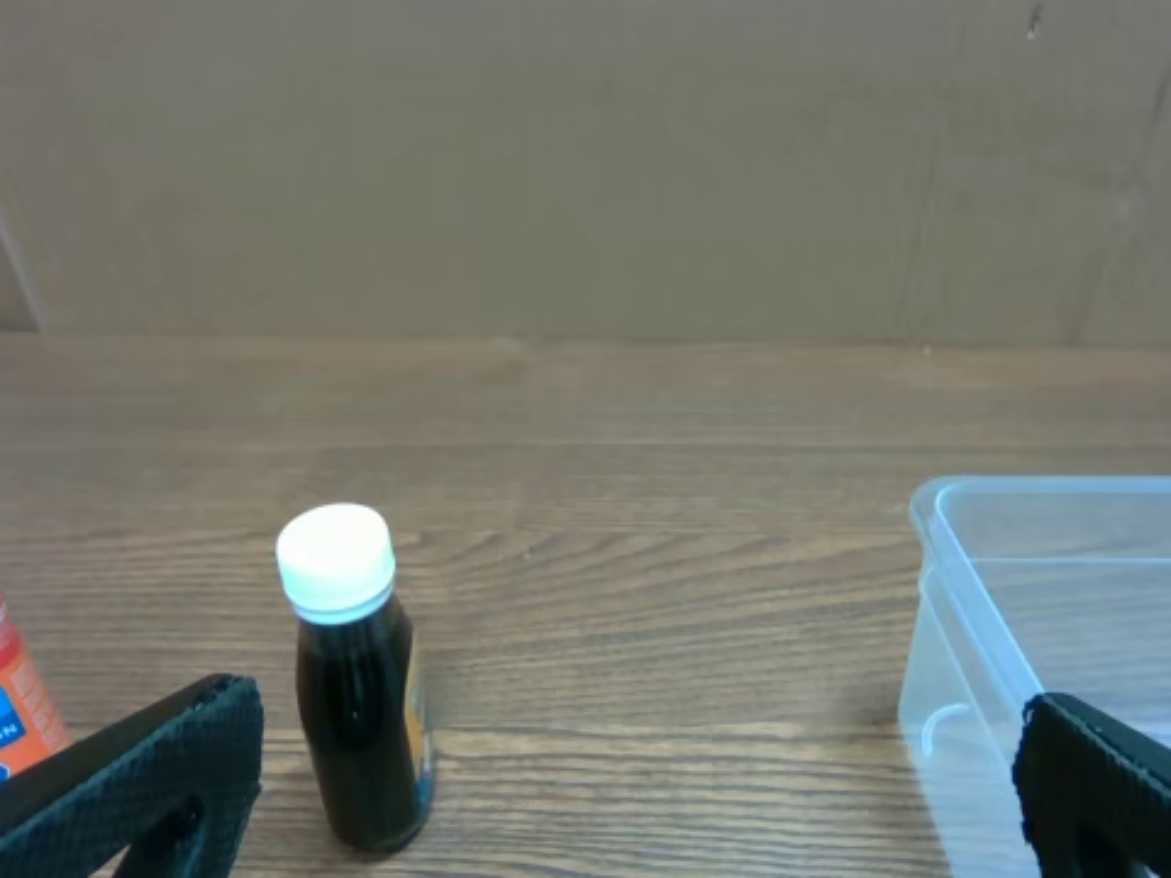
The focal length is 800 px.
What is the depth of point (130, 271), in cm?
58.9
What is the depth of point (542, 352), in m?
0.597
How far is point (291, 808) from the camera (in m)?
0.265
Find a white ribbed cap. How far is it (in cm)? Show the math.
Position in the image: (333, 545)
Edge pixels: (281, 576), (390, 552)
Size in pixels = sqrt((390 - 281)^2 + (576 - 552)^2) = 112 px
Real size ≈ 2.8 cm
Depth = focal length * real size / size in pixels = 800 * 2.8 / 112 = 20.0 cm
